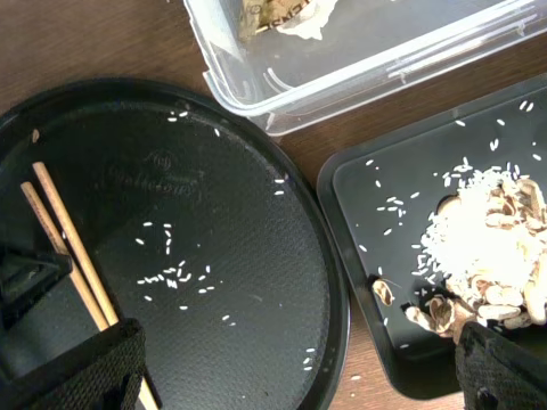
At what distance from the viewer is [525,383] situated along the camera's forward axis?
0.207 ft

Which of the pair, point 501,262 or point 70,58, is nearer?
point 501,262

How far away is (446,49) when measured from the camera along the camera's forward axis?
25.3 cm

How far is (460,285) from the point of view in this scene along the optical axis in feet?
0.887

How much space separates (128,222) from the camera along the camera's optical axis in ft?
1.046

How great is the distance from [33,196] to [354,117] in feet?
0.917

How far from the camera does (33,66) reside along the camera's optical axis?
324 millimetres

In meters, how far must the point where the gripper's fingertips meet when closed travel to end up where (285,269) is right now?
0.203

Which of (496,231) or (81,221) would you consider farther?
(81,221)

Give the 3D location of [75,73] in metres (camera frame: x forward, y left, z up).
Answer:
(0.317, 0.164, 0.110)

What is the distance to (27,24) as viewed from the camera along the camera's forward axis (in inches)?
12.61

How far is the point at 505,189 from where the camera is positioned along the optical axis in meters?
0.256

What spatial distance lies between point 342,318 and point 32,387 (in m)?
0.247

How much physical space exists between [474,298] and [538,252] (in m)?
0.057

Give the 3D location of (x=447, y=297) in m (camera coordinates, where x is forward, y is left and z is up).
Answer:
(0.275, -0.134, -0.071)

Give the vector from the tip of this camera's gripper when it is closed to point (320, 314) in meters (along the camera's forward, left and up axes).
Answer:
(0.202, -0.032, -0.054)

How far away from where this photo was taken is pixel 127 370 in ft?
0.290

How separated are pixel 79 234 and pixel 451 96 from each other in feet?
1.059

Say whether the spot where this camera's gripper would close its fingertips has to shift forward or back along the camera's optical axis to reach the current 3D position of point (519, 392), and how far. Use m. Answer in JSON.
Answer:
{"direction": "back", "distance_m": 0.029}

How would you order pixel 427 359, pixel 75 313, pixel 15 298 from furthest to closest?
1. pixel 75 313
2. pixel 15 298
3. pixel 427 359

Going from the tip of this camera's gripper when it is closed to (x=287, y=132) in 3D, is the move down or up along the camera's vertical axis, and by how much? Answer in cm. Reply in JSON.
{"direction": "up", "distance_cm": 9.0}

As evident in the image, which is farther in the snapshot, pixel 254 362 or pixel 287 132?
pixel 254 362

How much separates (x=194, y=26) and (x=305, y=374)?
267 mm

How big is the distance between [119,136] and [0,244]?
15.4 cm

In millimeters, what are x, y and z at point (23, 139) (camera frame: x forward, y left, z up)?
(325, 211, 55)

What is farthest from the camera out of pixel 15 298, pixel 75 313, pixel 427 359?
pixel 75 313

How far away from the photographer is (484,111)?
0.256 metres
